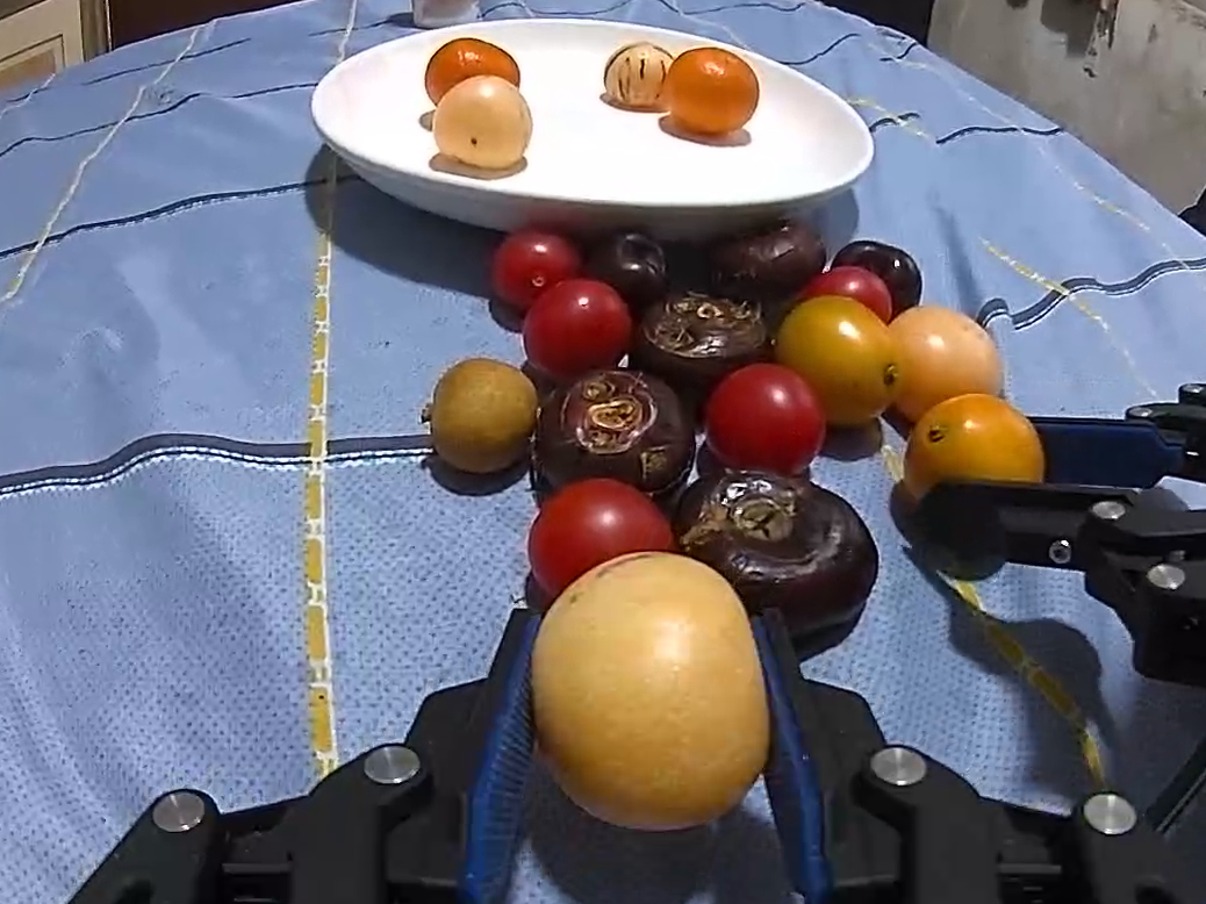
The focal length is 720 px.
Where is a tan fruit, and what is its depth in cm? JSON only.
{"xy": [641, 667], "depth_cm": 9.3}
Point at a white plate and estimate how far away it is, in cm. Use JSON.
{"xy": [596, 170], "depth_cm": 29.0}
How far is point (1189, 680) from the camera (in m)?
0.089
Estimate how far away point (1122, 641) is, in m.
0.153
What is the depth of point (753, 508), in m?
0.156
